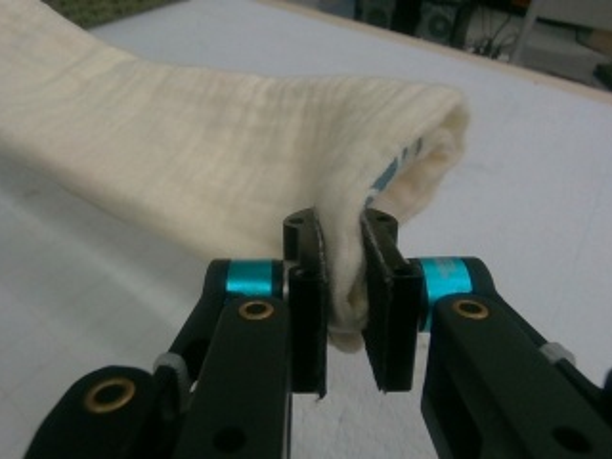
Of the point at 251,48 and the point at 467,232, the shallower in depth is the point at 467,232.
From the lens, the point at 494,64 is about 0.390 m away.
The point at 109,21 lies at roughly 0.423 m from the camera.
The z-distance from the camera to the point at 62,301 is 0.181 m.
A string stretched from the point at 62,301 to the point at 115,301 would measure 0.024 m.
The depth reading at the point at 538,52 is 2.102 m.
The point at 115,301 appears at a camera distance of 0.182 m.
